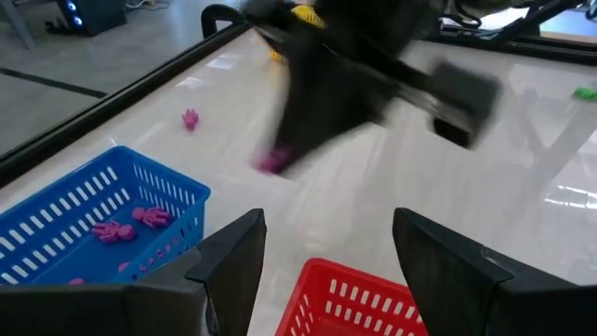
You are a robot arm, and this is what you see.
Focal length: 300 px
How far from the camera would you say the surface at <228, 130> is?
15.9 inches.
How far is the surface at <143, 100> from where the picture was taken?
18.1 inches.
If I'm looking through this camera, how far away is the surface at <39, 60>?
86.9 inches.
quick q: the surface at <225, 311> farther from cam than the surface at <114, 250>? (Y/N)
N.
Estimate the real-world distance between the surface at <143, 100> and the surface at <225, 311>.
18.6 inches.
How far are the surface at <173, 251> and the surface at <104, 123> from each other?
11.0 inches.
